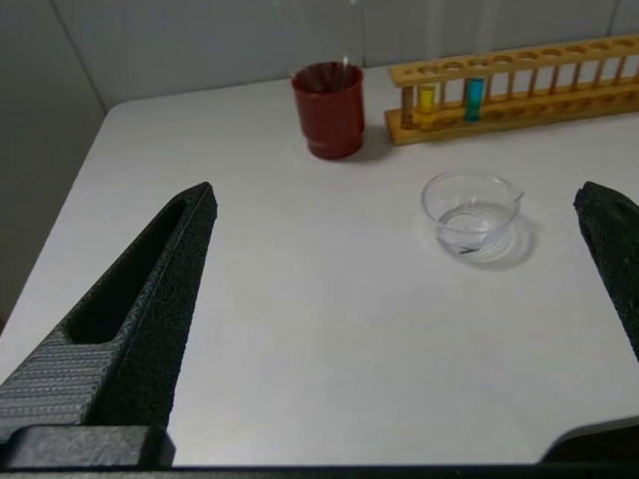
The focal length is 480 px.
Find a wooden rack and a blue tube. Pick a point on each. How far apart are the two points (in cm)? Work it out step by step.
Wooden rack: at (524, 106), depth ≈ 58.1 cm
Blue tube: at (475, 83), depth ≈ 54.2 cm
Gap across the image ≈ 7.2 cm
Depth gap = 58.1 − 54.2 = 3.9 cm
Total distance = √(gap across the image² + depth gap²) = √(7.2² + 3.9²) = 8.2 cm
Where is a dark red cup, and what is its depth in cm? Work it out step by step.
Location: (325, 83)
Edges: (326, 62), (329, 159)
Size in pixels = √((329 − 326)² + (159 − 62)²) = 97 px
Physical size ≈ 11.3 cm
Depth = focal length × physical size ÷ size in pixels = 480 × 11.3 ÷ 97 = 55.9 cm
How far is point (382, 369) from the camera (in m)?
0.362
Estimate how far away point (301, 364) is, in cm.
37.1
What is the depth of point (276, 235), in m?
0.478
